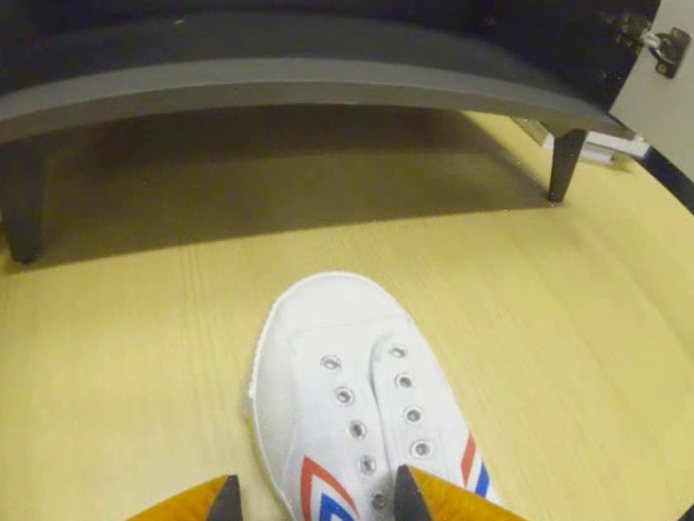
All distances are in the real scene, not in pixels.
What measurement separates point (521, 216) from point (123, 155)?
1.009 ft

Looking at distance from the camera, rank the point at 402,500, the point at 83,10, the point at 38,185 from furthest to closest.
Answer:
the point at 83,10 > the point at 38,185 > the point at 402,500

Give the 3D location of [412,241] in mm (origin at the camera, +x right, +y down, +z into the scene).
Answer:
(40, -13, 243)

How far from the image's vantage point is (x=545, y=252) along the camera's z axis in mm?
262

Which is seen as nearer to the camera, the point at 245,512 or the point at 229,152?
the point at 245,512

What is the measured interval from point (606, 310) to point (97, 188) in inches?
14.19

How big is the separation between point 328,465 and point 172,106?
163mm

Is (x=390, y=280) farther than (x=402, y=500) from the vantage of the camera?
Yes

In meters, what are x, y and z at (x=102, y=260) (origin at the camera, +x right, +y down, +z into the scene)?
(-0.134, -0.002, 0.191)

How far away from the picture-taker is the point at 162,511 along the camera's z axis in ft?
0.293

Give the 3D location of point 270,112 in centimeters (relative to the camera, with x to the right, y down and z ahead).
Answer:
(-6.6, -15.3, 33.5)

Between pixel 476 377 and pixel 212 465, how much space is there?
129 millimetres

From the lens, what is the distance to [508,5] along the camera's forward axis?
33.9 centimetres

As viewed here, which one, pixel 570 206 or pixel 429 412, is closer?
pixel 429 412

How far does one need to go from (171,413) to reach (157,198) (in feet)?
0.509

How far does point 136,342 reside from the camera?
16.3 centimetres

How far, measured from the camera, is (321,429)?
0.138 meters

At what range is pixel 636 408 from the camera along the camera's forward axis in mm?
179

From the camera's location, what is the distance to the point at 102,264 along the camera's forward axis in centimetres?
18.9

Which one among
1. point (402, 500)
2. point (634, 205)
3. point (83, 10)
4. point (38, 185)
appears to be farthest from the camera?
point (634, 205)

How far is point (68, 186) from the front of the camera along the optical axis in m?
0.228

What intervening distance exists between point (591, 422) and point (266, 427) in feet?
0.553

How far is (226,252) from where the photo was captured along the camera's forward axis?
21.1 centimetres
